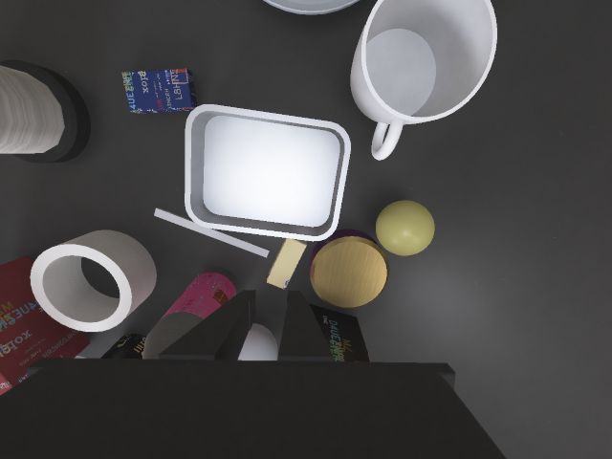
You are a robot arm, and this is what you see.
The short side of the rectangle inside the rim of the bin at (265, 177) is 10.2 cm.
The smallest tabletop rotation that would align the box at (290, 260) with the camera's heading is 27 degrees.
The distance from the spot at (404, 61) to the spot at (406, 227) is 15.6 cm.
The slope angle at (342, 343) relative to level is 90 degrees.
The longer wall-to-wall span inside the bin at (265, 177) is 13.8 cm.
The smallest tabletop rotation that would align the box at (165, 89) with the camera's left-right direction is 3 degrees.
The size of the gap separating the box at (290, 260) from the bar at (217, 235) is 1.0 cm.
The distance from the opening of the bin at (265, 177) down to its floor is 3.3 cm.
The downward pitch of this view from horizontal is 74 degrees.
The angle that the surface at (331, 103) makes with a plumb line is 90 degrees.
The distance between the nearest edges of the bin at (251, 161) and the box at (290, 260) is 0.4 cm.
